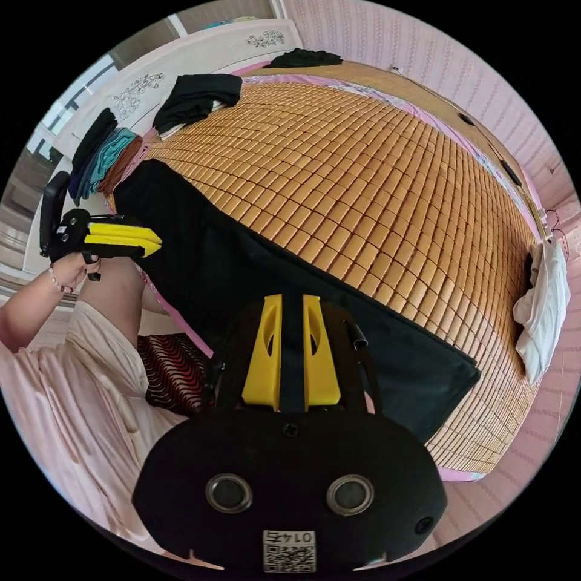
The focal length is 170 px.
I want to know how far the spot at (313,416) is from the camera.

roughly 4.8 cm

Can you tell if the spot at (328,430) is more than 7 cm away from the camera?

no

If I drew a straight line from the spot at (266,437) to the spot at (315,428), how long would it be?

roughly 1.6 cm

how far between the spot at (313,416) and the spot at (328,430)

roughly 0.7 cm

